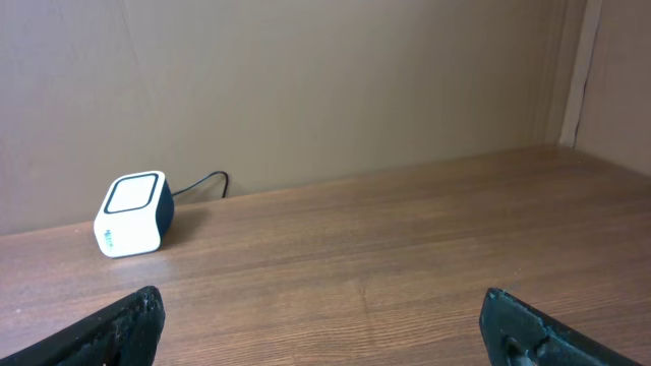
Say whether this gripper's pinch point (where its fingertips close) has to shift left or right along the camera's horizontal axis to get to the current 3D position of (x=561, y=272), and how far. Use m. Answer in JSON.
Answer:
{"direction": "right", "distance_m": 0.256}

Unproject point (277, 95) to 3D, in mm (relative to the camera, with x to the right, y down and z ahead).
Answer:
(-80, -154, 584)

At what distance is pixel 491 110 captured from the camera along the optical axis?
0.634 meters

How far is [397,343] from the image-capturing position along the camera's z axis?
0.298m

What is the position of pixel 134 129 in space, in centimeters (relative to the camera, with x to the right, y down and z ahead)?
(-33.3, -9.3, 58.3)

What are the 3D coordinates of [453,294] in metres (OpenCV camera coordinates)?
(0.136, 0.117, 0.342)

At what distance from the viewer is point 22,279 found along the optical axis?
0.471m

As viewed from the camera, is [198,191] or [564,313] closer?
[564,313]

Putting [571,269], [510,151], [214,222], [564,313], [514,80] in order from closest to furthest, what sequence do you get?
[564,313] → [571,269] → [214,222] → [514,80] → [510,151]

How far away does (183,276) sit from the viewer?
42.8cm

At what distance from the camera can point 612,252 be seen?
368 millimetres

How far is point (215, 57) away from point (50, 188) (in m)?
0.397

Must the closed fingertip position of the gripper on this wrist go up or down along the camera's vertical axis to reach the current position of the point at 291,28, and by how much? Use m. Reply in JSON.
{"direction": "up", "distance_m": 0.288}

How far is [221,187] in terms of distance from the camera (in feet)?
2.099

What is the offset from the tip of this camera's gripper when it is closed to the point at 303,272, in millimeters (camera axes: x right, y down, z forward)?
(-23, 76, 308)

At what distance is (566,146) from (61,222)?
998mm

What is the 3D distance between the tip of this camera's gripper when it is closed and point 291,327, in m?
0.261

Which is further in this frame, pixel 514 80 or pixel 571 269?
pixel 514 80

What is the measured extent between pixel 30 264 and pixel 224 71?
0.428 m

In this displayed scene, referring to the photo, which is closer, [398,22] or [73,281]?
[73,281]

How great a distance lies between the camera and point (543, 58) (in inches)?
23.82

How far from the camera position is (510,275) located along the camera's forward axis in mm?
356

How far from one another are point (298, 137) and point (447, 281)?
0.368 m

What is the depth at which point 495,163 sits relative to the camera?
61.9cm

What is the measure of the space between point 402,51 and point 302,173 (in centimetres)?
28.6

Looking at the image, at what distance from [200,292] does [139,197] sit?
0.203 metres

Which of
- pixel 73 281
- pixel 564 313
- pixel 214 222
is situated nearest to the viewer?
pixel 564 313
